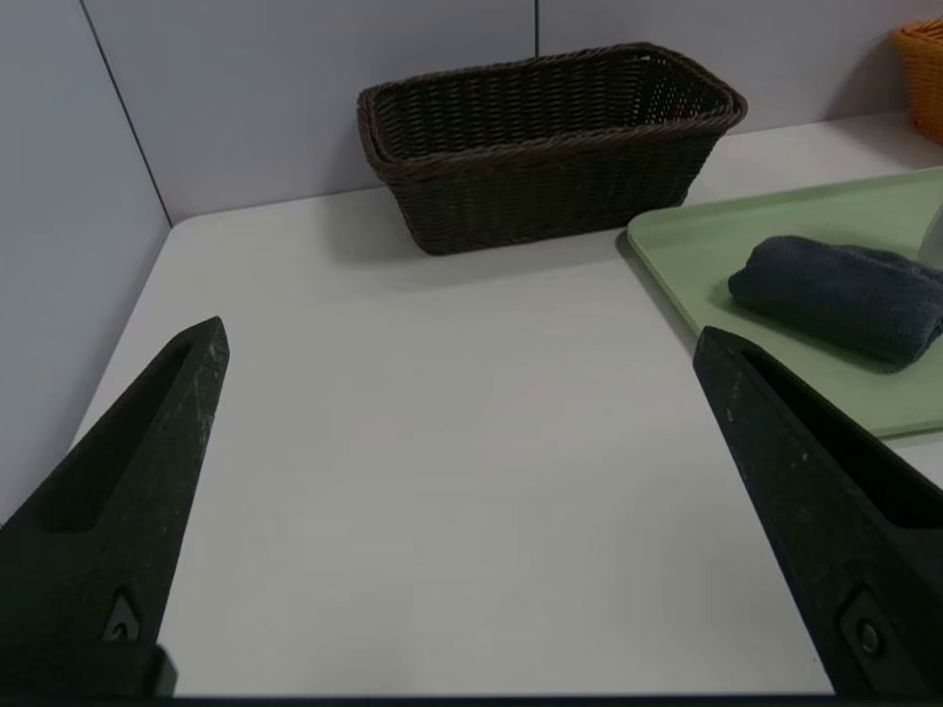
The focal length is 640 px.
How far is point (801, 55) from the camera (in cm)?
62.8
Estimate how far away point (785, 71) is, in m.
0.64
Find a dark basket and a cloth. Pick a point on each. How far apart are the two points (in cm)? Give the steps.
Dark basket: pixel (545, 142), depth ~ 46.3 cm
Cloth: pixel (849, 298), depth ~ 37.9 cm
Offset across the image ~ 20.6 cm
Depth offset = 46.3 - 37.9 = 8.4 cm
Total distance = sqrt(offset across the image**2 + depth offset**2) = sqrt(20.6**2 + 8.4**2) = 22.2 cm
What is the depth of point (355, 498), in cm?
36.5
